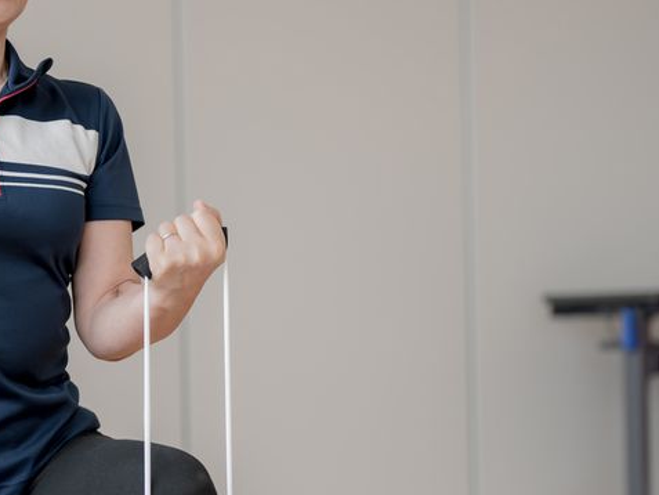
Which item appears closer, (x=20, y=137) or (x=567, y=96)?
(x=20, y=137)

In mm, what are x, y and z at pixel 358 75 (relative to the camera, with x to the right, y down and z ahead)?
(84, -499, 5567)

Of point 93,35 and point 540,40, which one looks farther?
point 540,40

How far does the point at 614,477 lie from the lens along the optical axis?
616 cm

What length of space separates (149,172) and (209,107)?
27 centimetres

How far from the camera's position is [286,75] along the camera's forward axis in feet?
17.8

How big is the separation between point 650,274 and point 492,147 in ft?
2.56

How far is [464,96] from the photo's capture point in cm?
583

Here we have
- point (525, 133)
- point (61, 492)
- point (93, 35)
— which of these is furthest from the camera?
point (525, 133)

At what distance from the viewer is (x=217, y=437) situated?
205 inches

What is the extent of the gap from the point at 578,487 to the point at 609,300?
76 centimetres

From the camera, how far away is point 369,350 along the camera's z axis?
556 cm

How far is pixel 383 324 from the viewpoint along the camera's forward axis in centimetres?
560

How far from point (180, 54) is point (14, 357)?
3147 millimetres

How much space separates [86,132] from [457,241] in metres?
3.59

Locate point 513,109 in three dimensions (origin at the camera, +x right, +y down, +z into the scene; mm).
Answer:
(568, -424, 5931)

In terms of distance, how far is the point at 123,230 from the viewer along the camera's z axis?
2.30 m

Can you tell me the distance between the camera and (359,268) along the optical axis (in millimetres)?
5551

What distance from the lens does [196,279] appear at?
2.05 meters

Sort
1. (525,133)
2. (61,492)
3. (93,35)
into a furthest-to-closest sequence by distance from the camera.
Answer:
(525,133)
(93,35)
(61,492)

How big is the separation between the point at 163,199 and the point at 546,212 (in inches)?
55.6

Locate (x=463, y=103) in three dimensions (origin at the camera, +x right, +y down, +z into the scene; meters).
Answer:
(0.41, -0.44, 5.82)

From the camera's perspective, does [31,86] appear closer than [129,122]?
Yes
